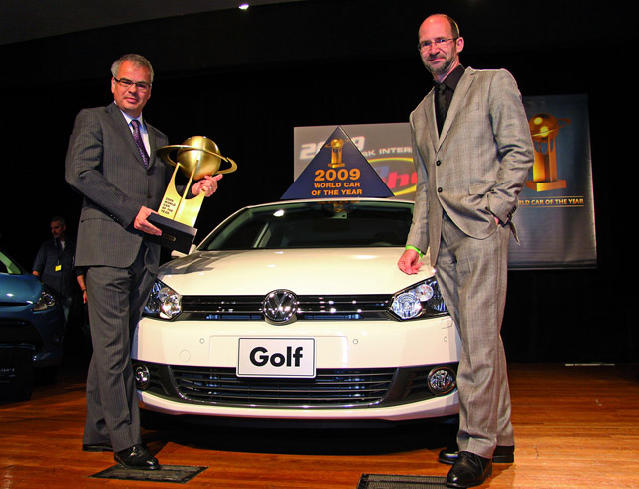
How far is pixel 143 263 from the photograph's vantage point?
1975 millimetres

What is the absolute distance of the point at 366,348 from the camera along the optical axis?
1.70m

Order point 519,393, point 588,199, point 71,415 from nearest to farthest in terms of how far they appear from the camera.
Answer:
point 71,415 → point 519,393 → point 588,199

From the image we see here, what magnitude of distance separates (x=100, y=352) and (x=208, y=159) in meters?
0.77

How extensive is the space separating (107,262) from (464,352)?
1203mm

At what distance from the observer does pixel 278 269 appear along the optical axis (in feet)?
6.36

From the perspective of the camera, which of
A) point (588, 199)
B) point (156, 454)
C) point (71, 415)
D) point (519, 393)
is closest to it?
point (156, 454)

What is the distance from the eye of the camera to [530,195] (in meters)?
5.24

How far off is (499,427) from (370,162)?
12.5 feet

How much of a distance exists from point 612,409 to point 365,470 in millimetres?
1833

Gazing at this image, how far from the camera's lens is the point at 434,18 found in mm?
1741

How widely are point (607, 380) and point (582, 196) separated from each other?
1850 millimetres

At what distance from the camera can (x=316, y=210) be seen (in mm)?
2734

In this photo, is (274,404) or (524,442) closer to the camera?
(274,404)

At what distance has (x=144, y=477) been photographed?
170 centimetres

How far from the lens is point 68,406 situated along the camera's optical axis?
309 centimetres

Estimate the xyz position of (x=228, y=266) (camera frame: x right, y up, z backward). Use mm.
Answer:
(-334, -80, -2033)

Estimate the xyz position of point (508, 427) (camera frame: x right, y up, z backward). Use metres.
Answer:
(0.61, -0.59, -1.80)

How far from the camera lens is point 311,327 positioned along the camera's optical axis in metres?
1.74

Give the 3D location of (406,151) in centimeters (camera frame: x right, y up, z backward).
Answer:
(83, 89, -530)

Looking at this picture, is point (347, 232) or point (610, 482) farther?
point (347, 232)

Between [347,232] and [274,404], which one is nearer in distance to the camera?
[274,404]

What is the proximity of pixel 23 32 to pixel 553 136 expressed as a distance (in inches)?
216
